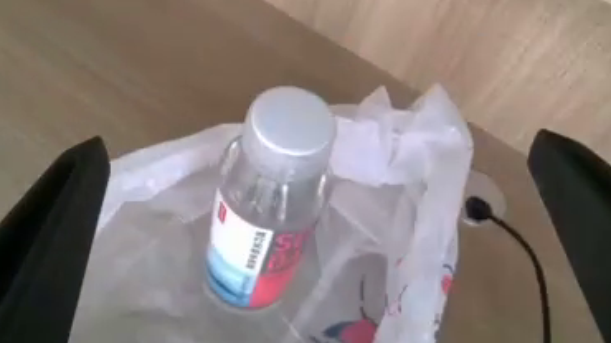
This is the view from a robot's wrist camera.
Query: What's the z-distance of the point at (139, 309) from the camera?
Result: 35.3 cm
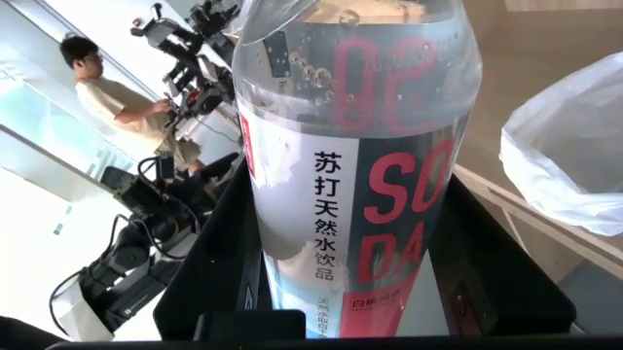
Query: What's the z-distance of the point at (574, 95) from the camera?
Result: 50.5 cm
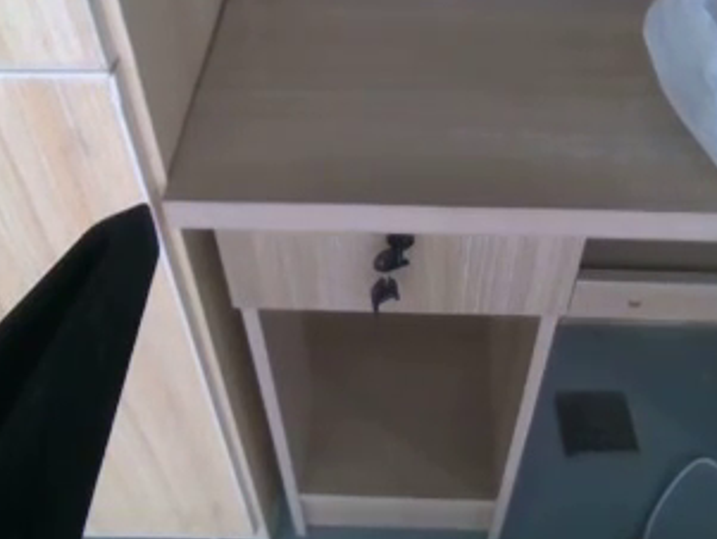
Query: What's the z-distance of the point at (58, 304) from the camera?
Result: 10.1 cm
